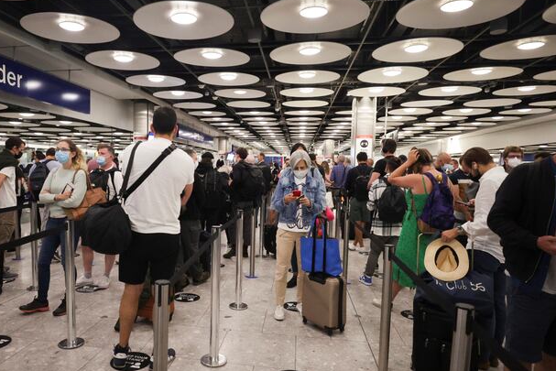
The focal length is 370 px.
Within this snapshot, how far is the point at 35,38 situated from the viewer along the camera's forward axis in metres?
7.73

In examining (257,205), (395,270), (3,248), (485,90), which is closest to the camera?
(3,248)

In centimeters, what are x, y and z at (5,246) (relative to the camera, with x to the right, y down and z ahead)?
(-169, 38, 215)

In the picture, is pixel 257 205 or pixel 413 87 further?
pixel 413 87

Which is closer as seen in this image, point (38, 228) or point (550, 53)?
point (38, 228)

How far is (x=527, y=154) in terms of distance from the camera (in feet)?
80.4

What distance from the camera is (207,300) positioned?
4357 mm

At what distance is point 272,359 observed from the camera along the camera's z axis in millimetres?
3020

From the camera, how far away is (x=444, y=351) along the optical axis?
9.05 ft

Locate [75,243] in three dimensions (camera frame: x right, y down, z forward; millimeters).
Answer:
(-2059, 587, 3583)

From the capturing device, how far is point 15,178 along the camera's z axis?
4692 mm

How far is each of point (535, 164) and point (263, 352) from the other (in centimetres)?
243

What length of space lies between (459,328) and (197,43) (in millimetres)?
8701

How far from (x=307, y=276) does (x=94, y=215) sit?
6.83ft

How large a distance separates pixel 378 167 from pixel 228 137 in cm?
2936

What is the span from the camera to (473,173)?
3807 millimetres

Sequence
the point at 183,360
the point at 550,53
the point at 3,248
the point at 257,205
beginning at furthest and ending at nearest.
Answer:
the point at 550,53 > the point at 257,205 > the point at 183,360 > the point at 3,248

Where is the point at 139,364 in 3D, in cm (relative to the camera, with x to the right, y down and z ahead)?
(-112, 144, 283)

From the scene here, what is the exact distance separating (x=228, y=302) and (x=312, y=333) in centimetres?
117

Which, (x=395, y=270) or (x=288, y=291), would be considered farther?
(x=288, y=291)

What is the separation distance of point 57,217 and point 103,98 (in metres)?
11.1

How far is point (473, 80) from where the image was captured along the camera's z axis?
9852 mm

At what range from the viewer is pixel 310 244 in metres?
3.59
